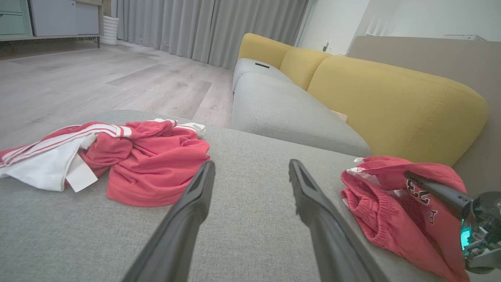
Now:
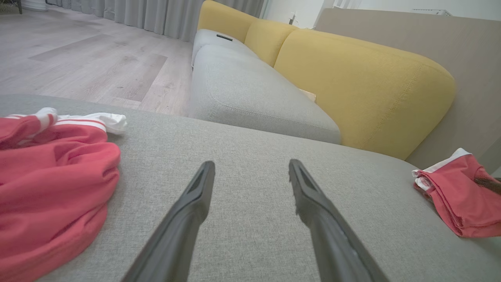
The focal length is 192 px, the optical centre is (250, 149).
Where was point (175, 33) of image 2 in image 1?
[218, 62]
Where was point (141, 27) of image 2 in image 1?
[190, 57]
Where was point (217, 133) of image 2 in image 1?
[261, 141]
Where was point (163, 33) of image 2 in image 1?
[207, 62]
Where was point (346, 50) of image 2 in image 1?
[376, 75]
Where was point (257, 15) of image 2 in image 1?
[292, 44]
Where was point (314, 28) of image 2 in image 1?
[347, 54]
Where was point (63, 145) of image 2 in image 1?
[181, 138]
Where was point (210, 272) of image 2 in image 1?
[263, 216]
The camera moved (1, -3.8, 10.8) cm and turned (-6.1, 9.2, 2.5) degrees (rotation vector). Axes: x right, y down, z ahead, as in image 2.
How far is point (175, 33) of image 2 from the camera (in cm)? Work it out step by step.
Match in image 1: (218, 62)
Lens distortion: small
Corrected for the turn = (218, 62) rotated by (6.1, -9.2, -2.5) degrees = (178, 34)
Parallax in x = 178 - 175 = 3 px, too small to triangulate
Depth ~ 314.1 cm
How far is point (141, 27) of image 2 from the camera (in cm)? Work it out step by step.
Match in image 1: (190, 57)
Lens distortion: small
Corrected for the turn = (190, 57) rotated by (6.1, -9.2, -2.5) degrees = (144, 26)
Parallax in x = 144 - 141 = 3 px, too small to triangulate
Depth ~ 295.1 cm
